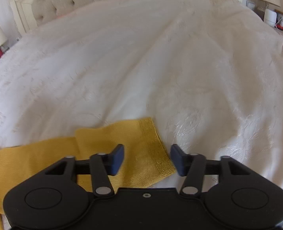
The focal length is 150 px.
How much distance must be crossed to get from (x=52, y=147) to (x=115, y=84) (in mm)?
146

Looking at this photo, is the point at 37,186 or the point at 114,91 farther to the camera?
the point at 114,91

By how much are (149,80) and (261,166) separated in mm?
202

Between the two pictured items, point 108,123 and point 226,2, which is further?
point 226,2

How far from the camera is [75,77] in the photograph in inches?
11.19

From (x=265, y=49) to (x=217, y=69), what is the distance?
143 mm

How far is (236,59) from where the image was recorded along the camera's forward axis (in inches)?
8.20

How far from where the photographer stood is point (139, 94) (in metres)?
0.220

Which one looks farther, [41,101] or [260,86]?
[41,101]

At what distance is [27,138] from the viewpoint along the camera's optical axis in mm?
215

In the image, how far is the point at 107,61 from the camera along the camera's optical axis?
11.56 inches

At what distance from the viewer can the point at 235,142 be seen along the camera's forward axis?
0.130m

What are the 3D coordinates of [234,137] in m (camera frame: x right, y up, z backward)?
(0.098, -0.024, -0.132)

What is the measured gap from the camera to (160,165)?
0.146 meters

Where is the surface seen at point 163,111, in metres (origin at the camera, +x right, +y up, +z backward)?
(0.029, 0.004, -0.193)

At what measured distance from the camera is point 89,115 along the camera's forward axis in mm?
217

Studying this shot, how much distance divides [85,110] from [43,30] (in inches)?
28.02
